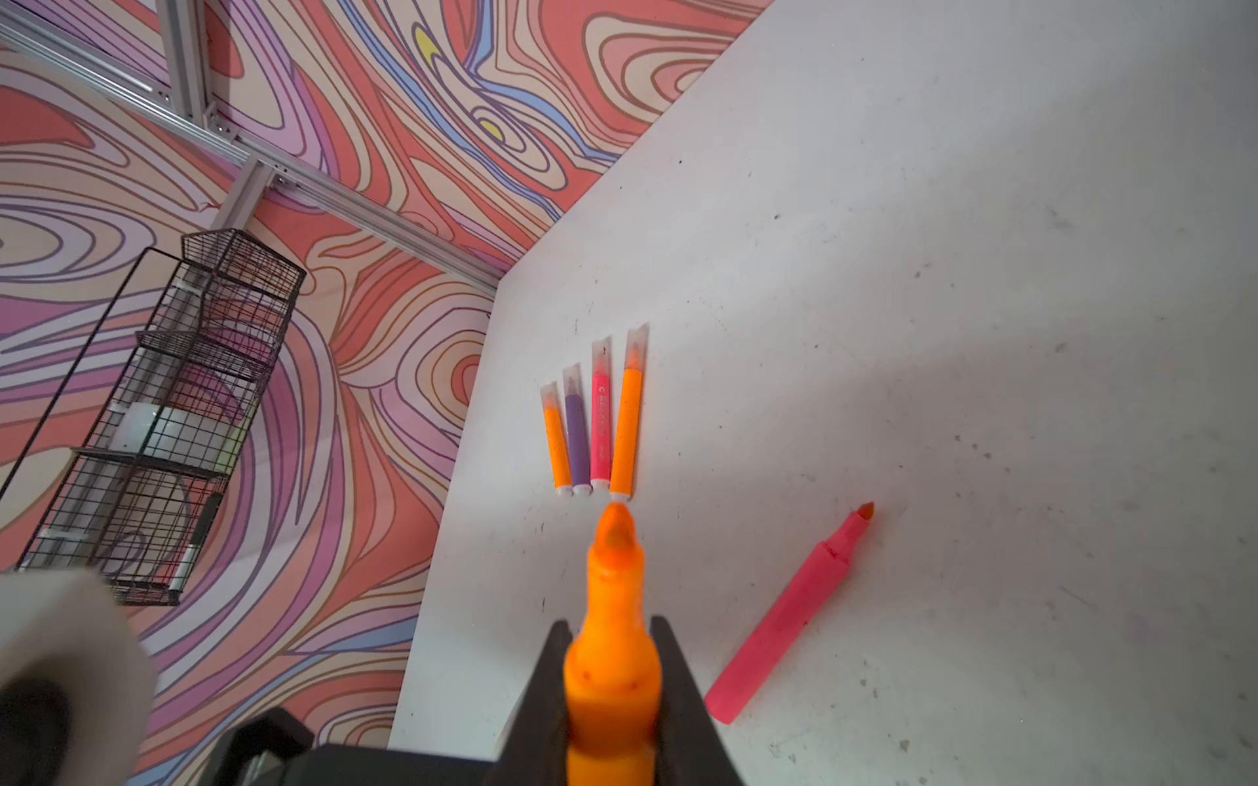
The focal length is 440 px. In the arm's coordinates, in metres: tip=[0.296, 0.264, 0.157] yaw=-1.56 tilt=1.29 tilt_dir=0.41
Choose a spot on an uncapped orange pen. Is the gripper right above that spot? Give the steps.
Uncapped orange pen: at (614, 653)
Going straight down, the gripper lands at: (598, 643)
Error right in the picture ≈ 0.026 m
Error up in the picture ≈ -0.005 m
Picture right, in the arm's axes = (cos(yaw), sin(yaw)) = (cos(-1.56), sin(-1.56)) = (0.011, -1.000)
Picture up, in the arm's axes = (-sin(yaw), cos(yaw)) = (1.000, 0.011)
Move = error right × picture right + error up × picture up = 0.026 × (0.011, -1.000) + (-0.005) × (1.000, 0.011) = (-0.005, -0.026) m
Target = tip + move = (0.296, 0.264) + (-0.005, -0.026) = (0.291, 0.238) m
Length of the move = √((-0.005)² + (-0.026)²) = 0.026 m
Lined up (within 0.02 m)? 0.026 ≥ 0.02, so no
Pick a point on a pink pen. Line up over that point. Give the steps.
Pink pen: at (791, 614)
Going straight down, the gripper lands at: (598, 643)
Error right in the picture ≈ -0.033 m, after correcting for the viewing angle (in raw pixels, the point is right of the landing spot)
Error up in the picture ≈ 0.023 m
Picture right, in the arm's axes = (cos(yaw), sin(yaw)) = (cos(-1.56), sin(-1.56)) = (0.011, -1.000)
Picture up, in the arm's axes = (-sin(yaw), cos(yaw)) = (1.000, 0.011)
Move = error right × picture right + error up × picture up = -0.033 × (0.011, -1.000) + 0.023 × (1.000, 0.011) = (0.023, 0.033) m
Target = tip + move = (0.296, 0.264) + (0.023, 0.033) = (0.319, 0.297) m
Length of the move = √(0.023² + 0.033²) = 0.040 m
Already lined up (within 0.02 m)? 0.040 ≥ 0.02, so no
